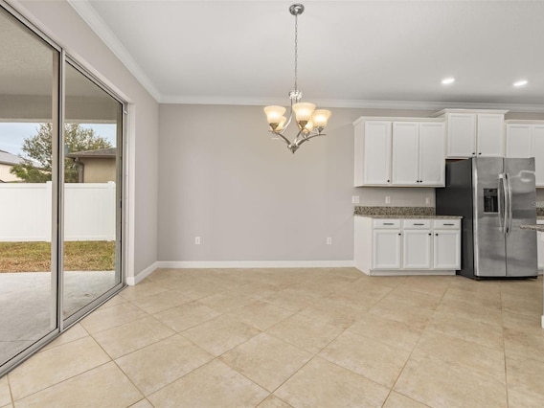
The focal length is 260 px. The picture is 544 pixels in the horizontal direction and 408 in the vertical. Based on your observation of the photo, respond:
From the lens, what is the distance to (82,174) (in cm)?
247

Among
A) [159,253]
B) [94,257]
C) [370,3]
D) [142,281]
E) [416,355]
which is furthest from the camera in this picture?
[159,253]

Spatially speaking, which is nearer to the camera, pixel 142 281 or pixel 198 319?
pixel 198 319

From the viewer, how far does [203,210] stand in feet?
13.7

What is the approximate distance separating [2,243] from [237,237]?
9.41 ft

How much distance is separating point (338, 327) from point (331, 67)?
298cm

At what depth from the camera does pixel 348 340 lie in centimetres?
207

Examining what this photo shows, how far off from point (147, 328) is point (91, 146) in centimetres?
192

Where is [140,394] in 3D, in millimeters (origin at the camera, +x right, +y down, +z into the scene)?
(-742, 1067, 1407)

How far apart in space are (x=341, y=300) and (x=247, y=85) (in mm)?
3147

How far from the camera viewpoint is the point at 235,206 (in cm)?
423

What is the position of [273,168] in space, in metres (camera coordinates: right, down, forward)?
(0.01, -0.60, 4.29)

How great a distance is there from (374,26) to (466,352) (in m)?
2.89

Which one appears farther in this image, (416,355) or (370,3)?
(370,3)

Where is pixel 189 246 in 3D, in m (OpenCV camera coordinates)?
(-1.37, 0.70, 4.15)

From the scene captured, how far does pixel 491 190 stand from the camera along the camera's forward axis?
3.84 meters

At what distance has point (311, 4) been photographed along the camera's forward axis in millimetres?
2213

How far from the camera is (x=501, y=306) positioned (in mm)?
2874

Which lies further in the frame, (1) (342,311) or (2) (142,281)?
(2) (142,281)

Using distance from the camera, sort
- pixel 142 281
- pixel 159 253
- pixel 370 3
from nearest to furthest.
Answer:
pixel 370 3 → pixel 142 281 → pixel 159 253

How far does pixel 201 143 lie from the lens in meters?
4.17

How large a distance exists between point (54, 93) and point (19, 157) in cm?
59

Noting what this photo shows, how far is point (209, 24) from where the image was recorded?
244 cm
